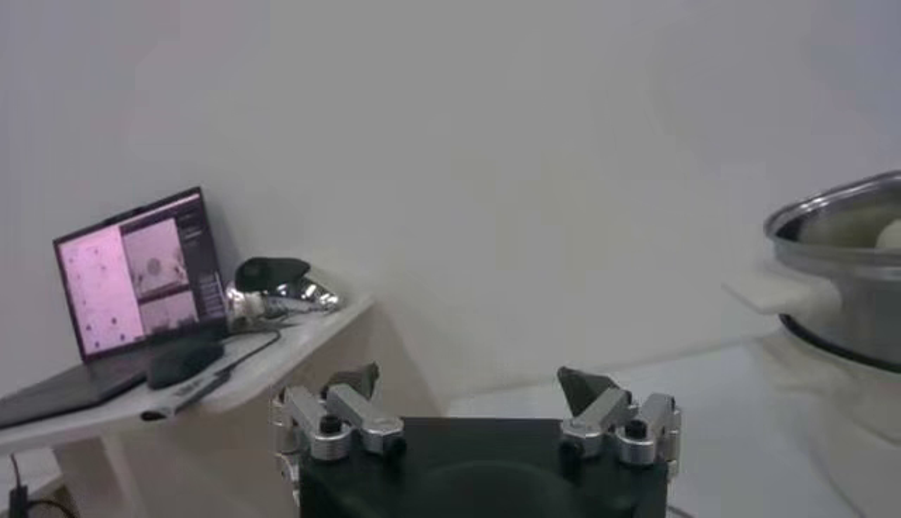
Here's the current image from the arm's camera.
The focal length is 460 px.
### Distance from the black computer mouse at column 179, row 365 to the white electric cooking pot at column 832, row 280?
~64.3 cm.

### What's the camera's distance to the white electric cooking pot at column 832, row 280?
~28.7 cm.

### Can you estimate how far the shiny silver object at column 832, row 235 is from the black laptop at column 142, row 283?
~102.4 cm.

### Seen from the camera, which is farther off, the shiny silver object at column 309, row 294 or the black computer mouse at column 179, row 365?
The shiny silver object.

